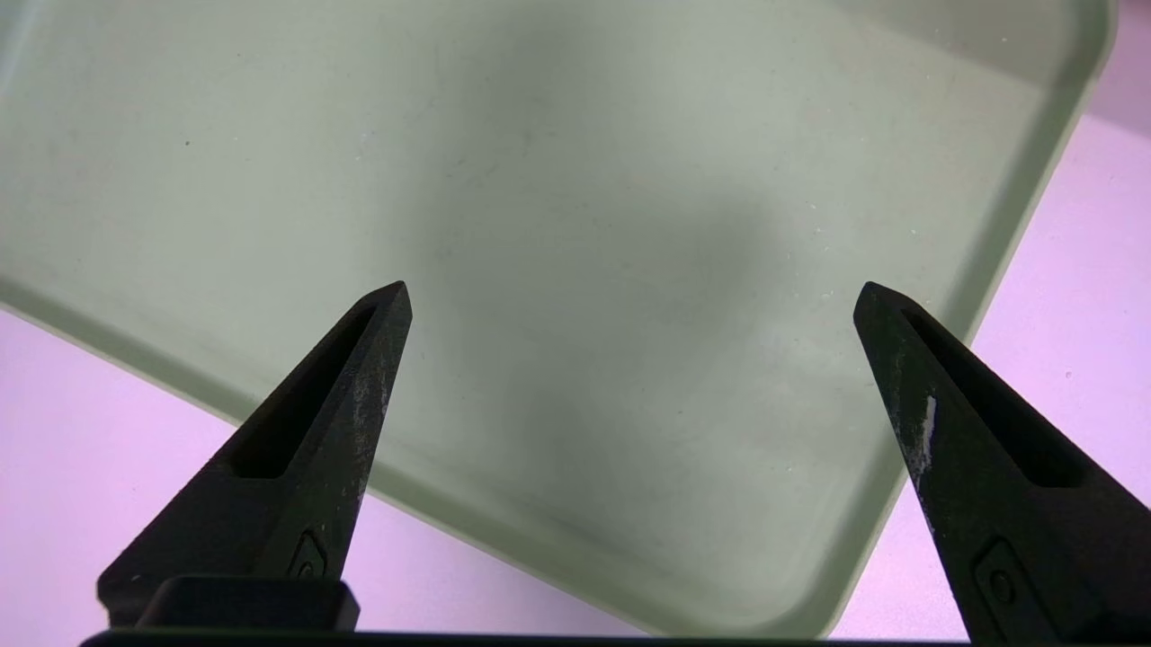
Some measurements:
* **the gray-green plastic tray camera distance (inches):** 8
